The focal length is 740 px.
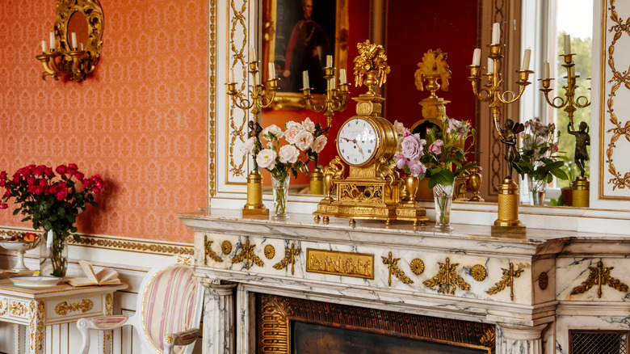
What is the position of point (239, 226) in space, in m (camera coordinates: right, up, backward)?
(-0.36, -0.24, -3.58)

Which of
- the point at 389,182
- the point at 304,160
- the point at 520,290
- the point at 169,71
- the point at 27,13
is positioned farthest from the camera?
the point at 27,13

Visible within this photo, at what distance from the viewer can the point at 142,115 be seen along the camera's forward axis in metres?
4.78

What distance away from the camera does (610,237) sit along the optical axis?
2.72 metres

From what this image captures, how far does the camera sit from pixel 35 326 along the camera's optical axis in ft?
14.7

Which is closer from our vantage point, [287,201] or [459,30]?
[459,30]

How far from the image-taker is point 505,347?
2.82 m

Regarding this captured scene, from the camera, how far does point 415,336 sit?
3.23 m

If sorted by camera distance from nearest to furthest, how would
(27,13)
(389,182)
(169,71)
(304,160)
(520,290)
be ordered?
(520,290)
(389,182)
(304,160)
(169,71)
(27,13)

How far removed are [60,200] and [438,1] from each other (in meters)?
2.83

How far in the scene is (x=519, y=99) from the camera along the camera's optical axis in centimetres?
315

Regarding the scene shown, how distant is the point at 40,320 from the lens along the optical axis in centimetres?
448

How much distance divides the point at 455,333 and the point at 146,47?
109 inches

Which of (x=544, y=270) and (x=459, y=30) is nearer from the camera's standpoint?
(x=544, y=270)

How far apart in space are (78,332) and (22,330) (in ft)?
1.90

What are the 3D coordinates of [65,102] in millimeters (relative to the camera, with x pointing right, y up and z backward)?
(-1774, 530, -5266)

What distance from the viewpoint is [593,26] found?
9.82 ft

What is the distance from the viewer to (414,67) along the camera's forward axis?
11.6 feet

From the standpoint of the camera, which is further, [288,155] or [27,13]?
[27,13]

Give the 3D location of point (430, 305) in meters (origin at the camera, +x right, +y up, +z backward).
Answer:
(0.46, -0.51, -2.95)

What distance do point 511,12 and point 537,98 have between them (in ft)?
1.28

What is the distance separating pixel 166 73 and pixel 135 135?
0.49 m

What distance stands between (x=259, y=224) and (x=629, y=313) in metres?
1.63
